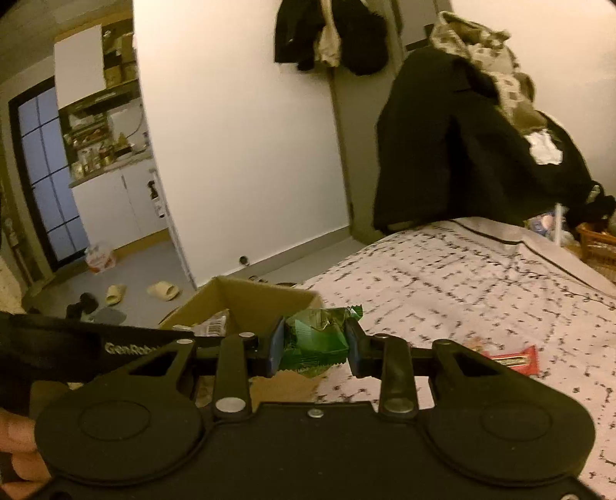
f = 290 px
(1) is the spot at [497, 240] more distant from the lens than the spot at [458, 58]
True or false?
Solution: True
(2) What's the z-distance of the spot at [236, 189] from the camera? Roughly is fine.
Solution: 1.3 m
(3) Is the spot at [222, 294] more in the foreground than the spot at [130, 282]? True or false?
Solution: True
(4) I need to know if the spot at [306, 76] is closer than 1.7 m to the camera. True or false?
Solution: True
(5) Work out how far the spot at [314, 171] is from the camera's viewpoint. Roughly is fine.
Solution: 1.5 m
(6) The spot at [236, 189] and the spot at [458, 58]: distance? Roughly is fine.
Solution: 1.1 m
